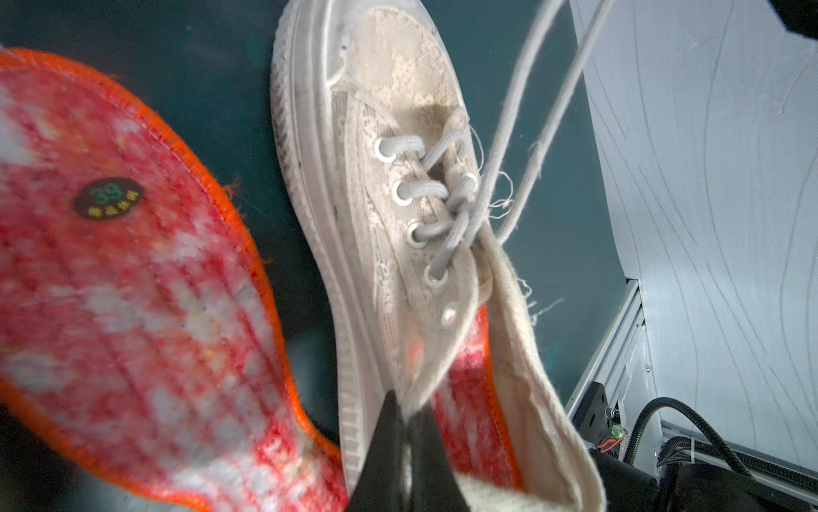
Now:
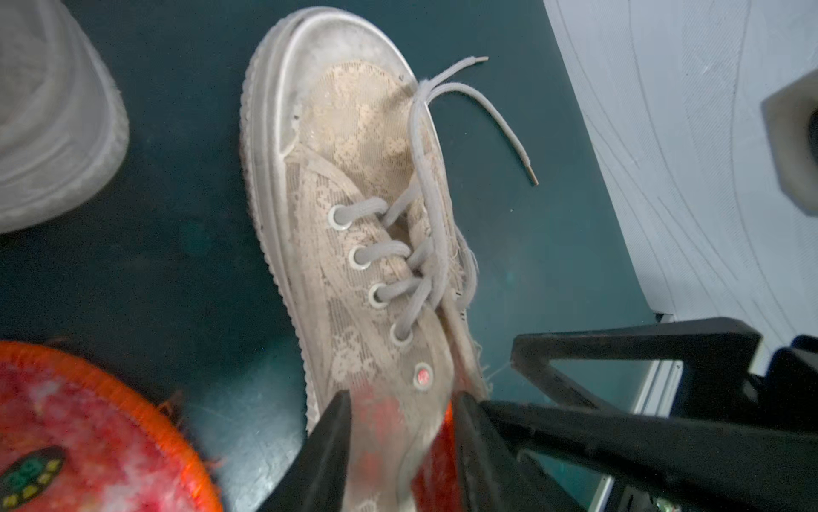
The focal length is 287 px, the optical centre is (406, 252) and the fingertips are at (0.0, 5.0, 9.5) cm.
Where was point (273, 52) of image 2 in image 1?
out of view
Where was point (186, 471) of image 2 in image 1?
[244, 248]
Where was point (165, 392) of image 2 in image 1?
[225, 177]
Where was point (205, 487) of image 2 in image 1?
[259, 269]
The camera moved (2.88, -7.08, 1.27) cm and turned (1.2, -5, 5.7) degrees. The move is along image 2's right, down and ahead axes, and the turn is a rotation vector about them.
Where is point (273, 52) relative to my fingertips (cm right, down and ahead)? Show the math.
In image 1: out of view, so can't triangulate
Depth by eye ≈ 10.6 cm
Right of the camera ≈ -4.9 cm
Down from the camera ≈ -6.9 cm
From the fingertips = (right, down, depth) - fingertips = (-4.9, -6.9, 10.6) - (0.0, 5.0, 9.5) = (-4.9, -11.9, 1.1) cm
Between the fingers? no
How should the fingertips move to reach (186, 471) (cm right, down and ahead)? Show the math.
In image 1: (244, 248)
Lens distortion: small
Without the rotation = (244, 248) rotated by (-1.2, 5, -5.7) degrees = (276, 268)
Disparity in y = 268 - 471 = -203 px
Pixels from centre = 268 - 252 = 16 px
Depth = (focal length × move down - pixels from centre × move ahead) / disparity = (287 × (-7.08) - 16 × 1.27) / (-203) = (-2031.96 - 20.32) / (-203) = -2052.28 / (-203) = 10.1 cm
Right of the camera ≈ -7.8 cm
Down from the camera ≈ 7.3 cm
From the fingertips = (right, down, depth) - fingertips = (-7.8, 7.3, 10.1) - (0.0, 5.0, 9.5) = (-7.8, 2.3, 0.6) cm
Between the fingers? no
